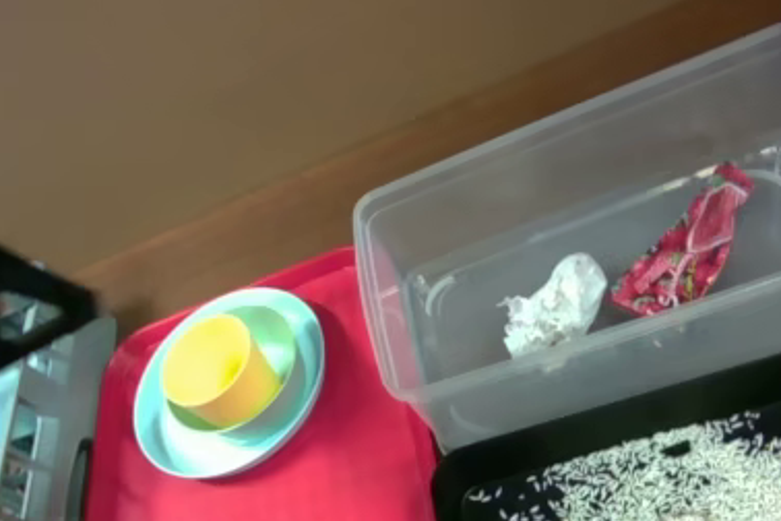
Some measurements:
Operator: Which is closer: the yellow cup seen at column 217, row 377, the pale blue plate seen at column 195, row 453?
Robot: The yellow cup
Operator: What's the minimum gripper opening that fits around the yellow cup seen at column 217, row 377?
Robot: 7.1 centimetres
